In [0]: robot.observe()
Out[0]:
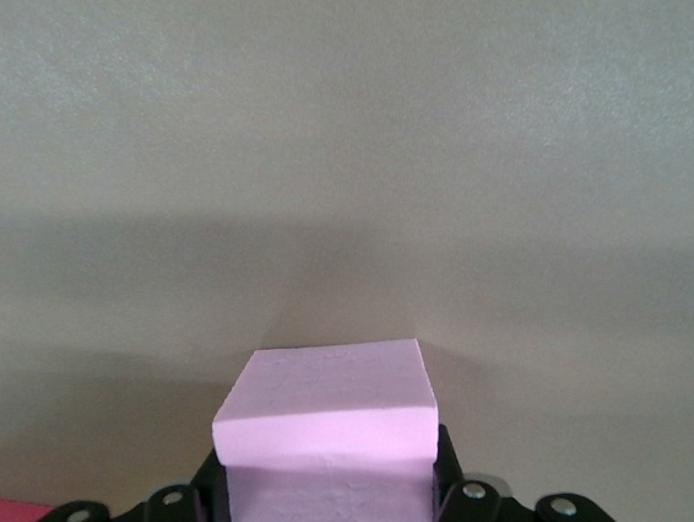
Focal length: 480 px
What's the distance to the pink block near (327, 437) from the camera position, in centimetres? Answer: 12.2 centimeters
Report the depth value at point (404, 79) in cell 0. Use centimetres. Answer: 16.2 centimeters
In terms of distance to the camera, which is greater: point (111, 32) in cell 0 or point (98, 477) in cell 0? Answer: point (98, 477) in cell 0
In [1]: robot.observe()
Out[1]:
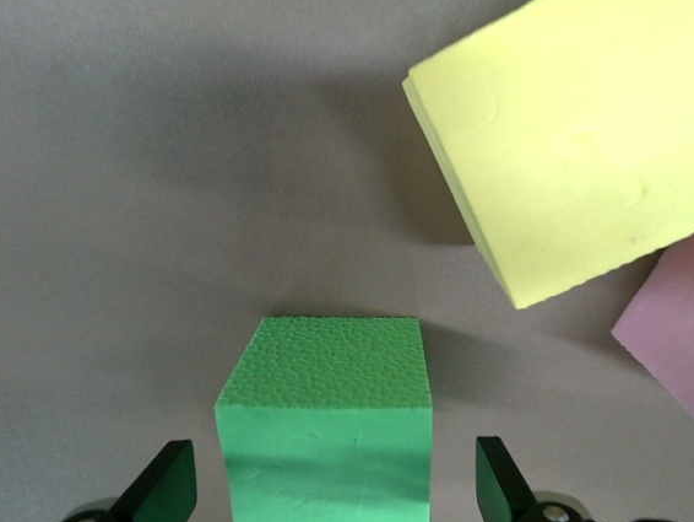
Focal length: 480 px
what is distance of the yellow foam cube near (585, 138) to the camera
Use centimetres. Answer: 10.0 centimeters
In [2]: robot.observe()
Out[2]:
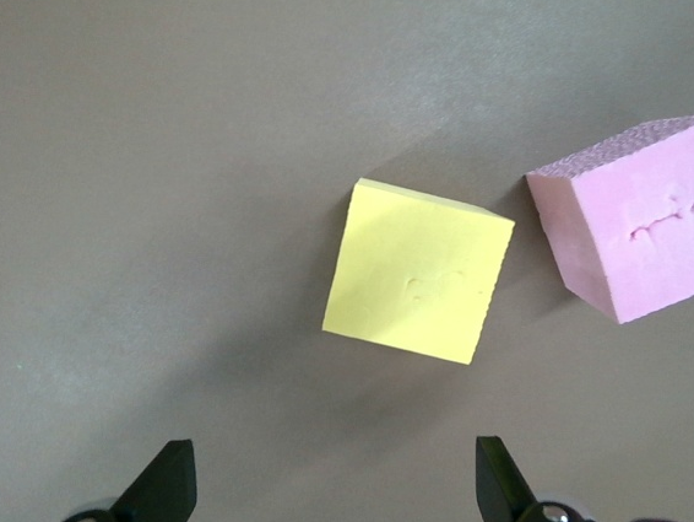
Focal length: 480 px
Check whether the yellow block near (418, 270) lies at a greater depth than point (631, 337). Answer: no
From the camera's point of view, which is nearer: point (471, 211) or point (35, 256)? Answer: point (471, 211)
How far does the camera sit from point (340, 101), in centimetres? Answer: 22.8 centimeters
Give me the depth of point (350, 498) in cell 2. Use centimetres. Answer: 27.3 centimeters
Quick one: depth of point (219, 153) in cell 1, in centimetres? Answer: 16.9 centimeters
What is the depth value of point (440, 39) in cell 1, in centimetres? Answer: 15.0 centimeters
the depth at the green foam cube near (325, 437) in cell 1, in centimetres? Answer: 12.9 centimeters
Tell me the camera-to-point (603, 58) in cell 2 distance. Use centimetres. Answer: 21.4 centimeters
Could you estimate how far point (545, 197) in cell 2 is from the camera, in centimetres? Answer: 21.0 centimeters
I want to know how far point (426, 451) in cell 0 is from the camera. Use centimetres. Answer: 12.2 centimeters
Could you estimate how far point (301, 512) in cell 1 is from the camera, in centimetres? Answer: 13.7 centimeters
